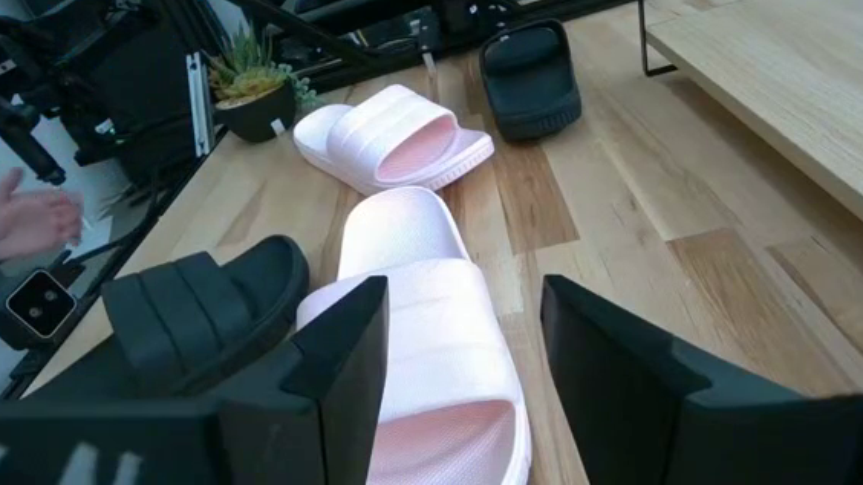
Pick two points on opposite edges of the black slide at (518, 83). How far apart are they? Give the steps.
Physical size ≈ 8.1 cm
Edge pixels: (487, 91), (572, 72)
Size in the image = √((572 − 487)² + (91 − 72)²) = 87 px
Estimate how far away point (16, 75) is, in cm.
67.6
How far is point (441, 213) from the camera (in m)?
0.324
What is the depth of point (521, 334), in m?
0.269
